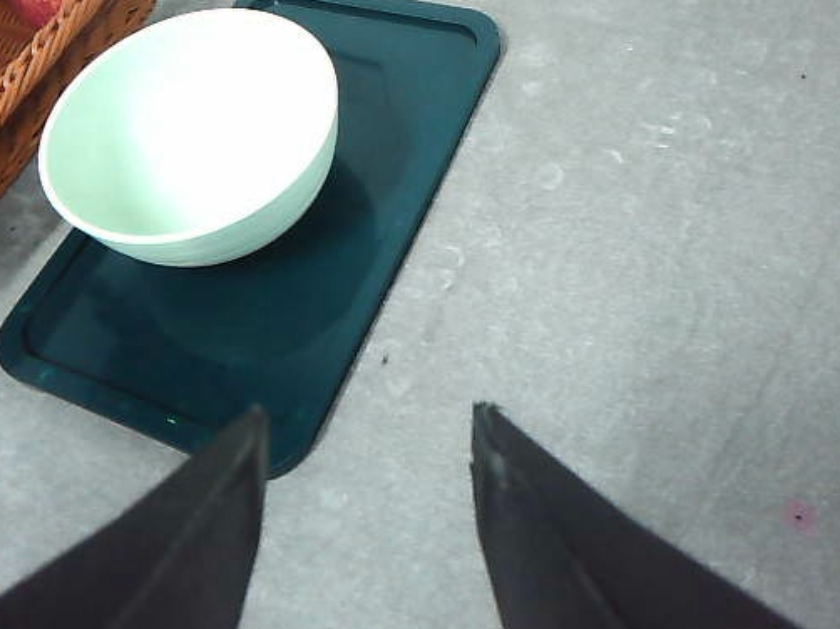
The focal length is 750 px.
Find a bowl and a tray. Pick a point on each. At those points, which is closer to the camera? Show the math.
Bowl: pixel (189, 143), depth ≈ 37.1 cm
Tray: pixel (168, 352), depth ≈ 33.5 cm
Comparison: 33.5 < 37.1
Closer to the camera: tray
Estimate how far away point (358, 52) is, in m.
0.41
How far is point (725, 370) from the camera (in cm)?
29.0
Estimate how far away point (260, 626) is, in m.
0.27
